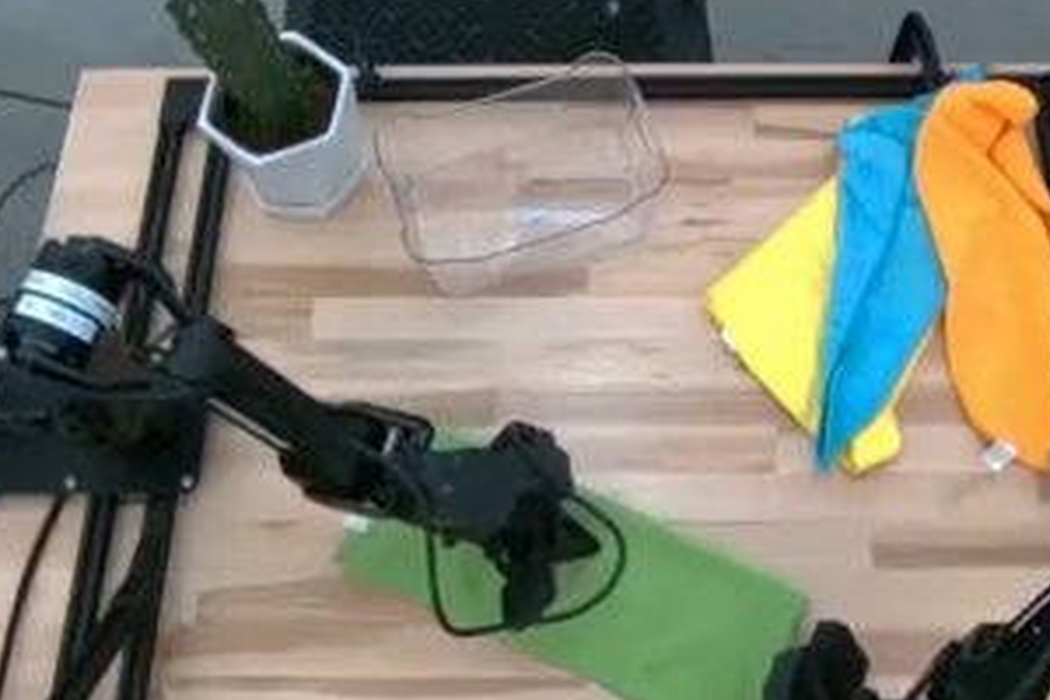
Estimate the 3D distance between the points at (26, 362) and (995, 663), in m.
0.644
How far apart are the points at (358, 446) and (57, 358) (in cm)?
24.0
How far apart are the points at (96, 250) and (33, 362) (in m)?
0.077
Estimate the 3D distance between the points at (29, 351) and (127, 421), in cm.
24.1
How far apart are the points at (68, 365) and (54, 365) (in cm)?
0.8
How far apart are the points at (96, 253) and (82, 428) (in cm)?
27.4
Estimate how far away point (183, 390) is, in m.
0.696
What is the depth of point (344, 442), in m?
0.834
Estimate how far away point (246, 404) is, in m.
0.740
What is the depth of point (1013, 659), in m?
0.733
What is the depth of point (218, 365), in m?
0.711
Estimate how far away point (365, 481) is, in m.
0.854
